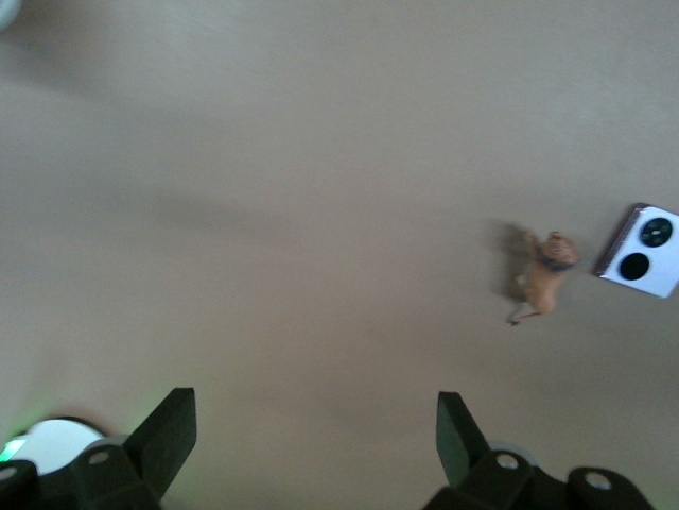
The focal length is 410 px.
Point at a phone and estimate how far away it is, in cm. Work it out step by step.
Location: (639, 250)
Endpoints: (631, 288), (658, 208)
Size in pixels = sqrt((658 - 631)^2 + (288 - 208)^2) = 84 px
True size ≈ 8.6 cm
Distance = focal length * true size / size in pixels = 410 * 8.6 / 84 = 42.0 cm
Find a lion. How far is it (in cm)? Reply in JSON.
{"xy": [546, 274], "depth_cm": 39.7}
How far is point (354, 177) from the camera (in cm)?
43.6
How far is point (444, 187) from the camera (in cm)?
42.8
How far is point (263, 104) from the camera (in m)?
0.421
